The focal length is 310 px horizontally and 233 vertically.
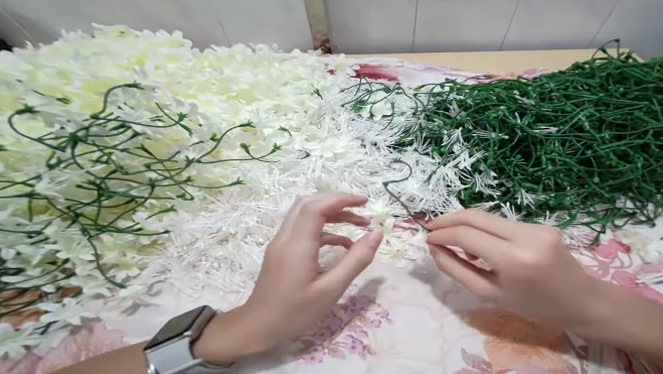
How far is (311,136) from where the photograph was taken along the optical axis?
341 millimetres

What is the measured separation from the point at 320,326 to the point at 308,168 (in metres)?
0.17

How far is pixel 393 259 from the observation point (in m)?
0.26

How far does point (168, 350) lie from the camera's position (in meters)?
0.18

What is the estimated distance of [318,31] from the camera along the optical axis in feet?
1.95

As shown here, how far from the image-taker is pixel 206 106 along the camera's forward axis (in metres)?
0.35

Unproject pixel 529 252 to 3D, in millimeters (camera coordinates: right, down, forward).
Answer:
(103, 44, 147)

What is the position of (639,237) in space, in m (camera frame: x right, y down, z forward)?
(0.275, 0.057, 0.240)

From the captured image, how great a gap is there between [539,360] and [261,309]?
0.644ft

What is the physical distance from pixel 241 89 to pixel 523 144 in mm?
297

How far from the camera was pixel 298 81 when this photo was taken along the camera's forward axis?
0.39 meters

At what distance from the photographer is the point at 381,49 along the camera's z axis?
562mm

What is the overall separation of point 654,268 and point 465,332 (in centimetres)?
18.0

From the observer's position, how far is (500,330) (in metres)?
0.20

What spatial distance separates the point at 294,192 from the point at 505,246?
0.18 m

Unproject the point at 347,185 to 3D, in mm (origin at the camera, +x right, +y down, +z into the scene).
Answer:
(16, 0, 293)

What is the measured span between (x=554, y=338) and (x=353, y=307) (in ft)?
0.50

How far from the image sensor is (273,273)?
0.616 feet
